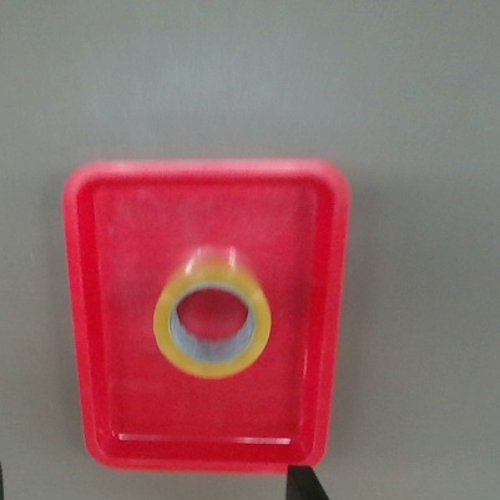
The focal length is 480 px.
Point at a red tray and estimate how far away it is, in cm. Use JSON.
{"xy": [266, 221], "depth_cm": 47.3}
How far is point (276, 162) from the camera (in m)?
0.43
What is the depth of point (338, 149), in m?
0.45
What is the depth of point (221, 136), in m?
0.45
